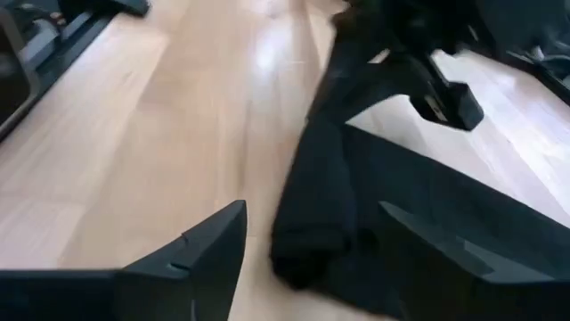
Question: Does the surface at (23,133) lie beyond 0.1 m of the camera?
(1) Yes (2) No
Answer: 1

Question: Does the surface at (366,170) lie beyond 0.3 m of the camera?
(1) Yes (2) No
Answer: 2

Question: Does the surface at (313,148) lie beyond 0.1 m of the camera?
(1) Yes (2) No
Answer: 1

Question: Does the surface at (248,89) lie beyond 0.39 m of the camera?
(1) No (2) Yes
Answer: 1

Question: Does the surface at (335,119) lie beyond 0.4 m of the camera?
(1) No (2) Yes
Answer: 1

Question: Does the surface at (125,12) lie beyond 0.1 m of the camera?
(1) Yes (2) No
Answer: 1

